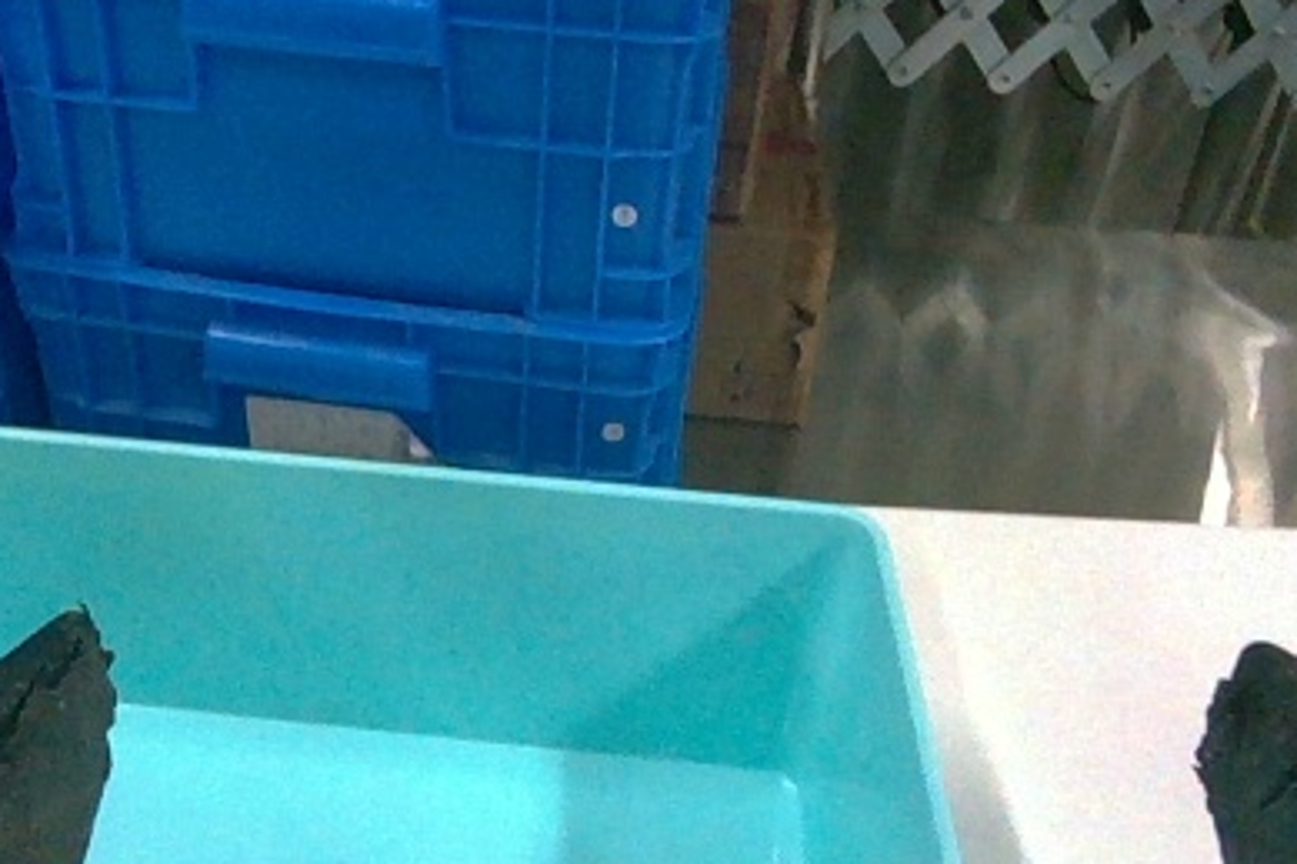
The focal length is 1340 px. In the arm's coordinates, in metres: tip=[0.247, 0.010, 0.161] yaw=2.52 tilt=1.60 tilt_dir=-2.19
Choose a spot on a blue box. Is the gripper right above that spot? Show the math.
Blue box: at (785, 702)
Going straight down, the gripper lands: below the picture
Error right in the picture: about 0.069 m
Error up in the picture: about 0.235 m
Picture right, in the arm's axes = (cos(yaw), sin(yaw)) = (cos(2.52), sin(2.52)) = (-0.813, 0.582)
Picture up, in the arm's axes = (-sin(yaw), cos(yaw)) = (-0.582, -0.813)
Move = error right * picture right + error up * picture up = 0.069 * (-0.813, 0.582) + 0.235 * (-0.582, -0.813) = (-0.193, -0.151) m
Target = tip + move = (0.247, 0.010) + (-0.193, -0.151) = (0.054, -0.141) m
Length of the move = sqrt((-0.193)^2 + (-0.151)^2) = 0.245 m
Lined up (within 0.02 m)? 0.245 >= 0.02, so no
